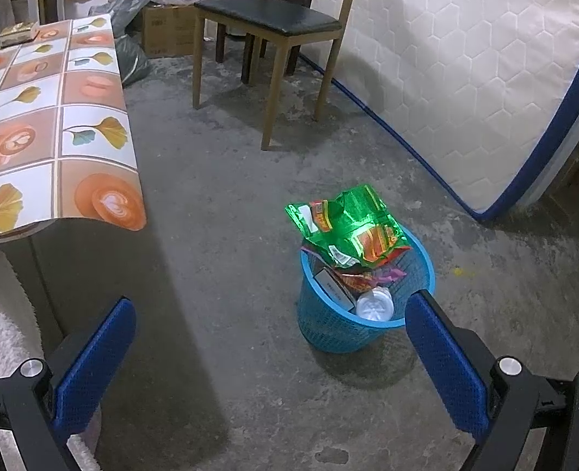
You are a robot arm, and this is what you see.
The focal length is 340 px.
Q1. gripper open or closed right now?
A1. The gripper is open.

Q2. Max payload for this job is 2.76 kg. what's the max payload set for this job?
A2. The max payload is 2.76 kg.

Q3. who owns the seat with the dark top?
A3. Can't tell from the photo.

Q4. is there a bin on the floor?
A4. Yes, there's a bin on the floor.

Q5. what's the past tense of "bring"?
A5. It's "brought".

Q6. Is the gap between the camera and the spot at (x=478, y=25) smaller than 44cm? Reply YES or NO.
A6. NO

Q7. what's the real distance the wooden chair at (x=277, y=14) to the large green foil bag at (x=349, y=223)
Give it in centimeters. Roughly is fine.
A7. 70cm

